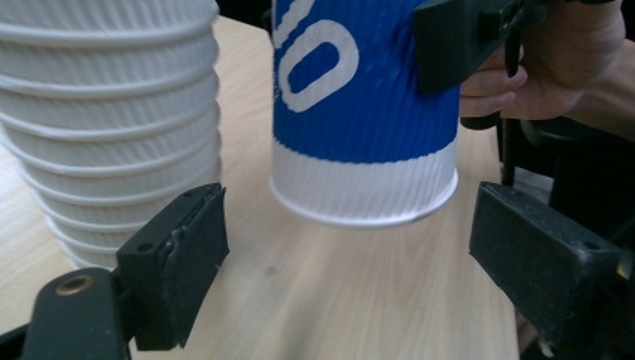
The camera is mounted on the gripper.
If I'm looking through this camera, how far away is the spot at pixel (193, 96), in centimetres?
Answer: About 11.8 cm
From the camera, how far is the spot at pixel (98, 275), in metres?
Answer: About 0.062 m
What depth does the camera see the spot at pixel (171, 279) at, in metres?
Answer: About 0.064 m
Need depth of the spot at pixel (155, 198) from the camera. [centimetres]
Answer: About 12.6 cm
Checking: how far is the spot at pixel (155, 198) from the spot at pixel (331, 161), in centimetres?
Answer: About 7.3 cm
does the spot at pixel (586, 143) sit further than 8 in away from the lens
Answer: Yes
